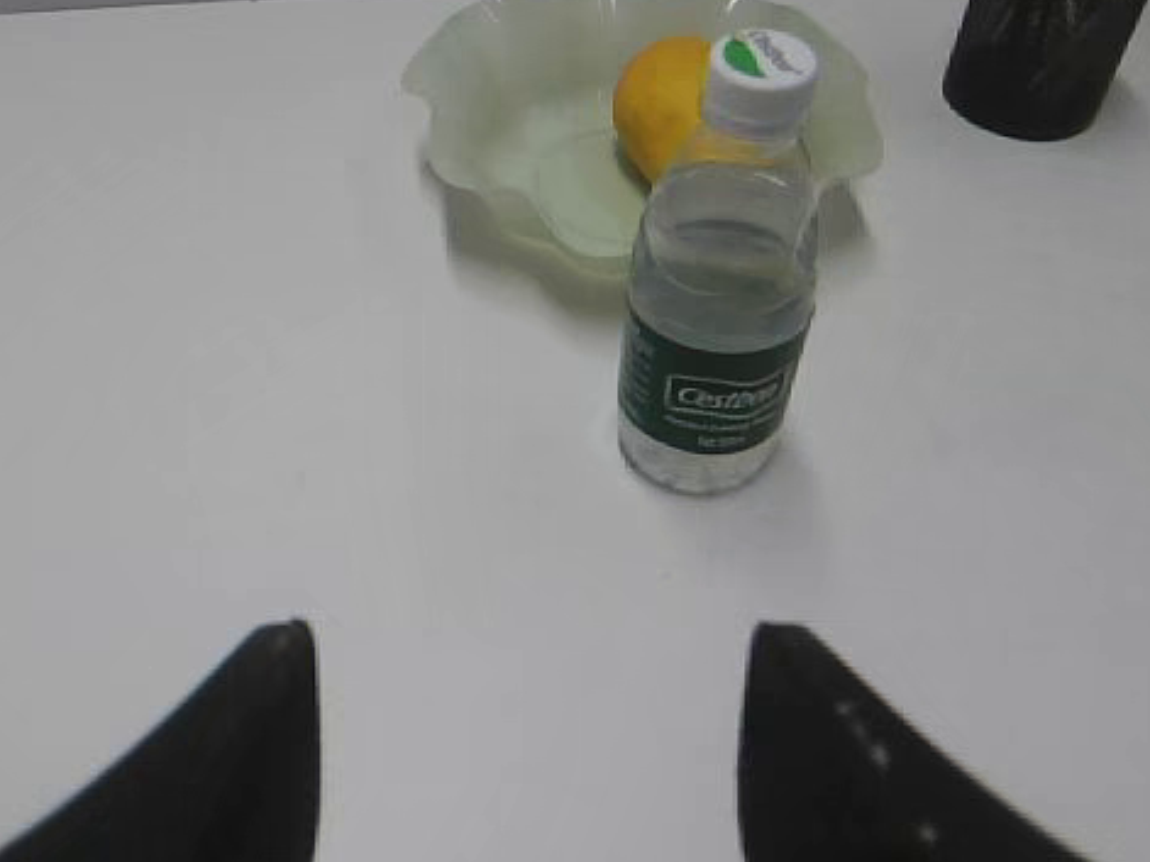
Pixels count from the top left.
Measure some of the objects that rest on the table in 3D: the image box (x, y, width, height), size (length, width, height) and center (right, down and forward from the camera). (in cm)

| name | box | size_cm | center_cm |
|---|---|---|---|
| clear plastic water bottle | [620, 29, 198, 464] | [5.3, 3.7, 16.9] | [4.7, -4.1, 39.5] |

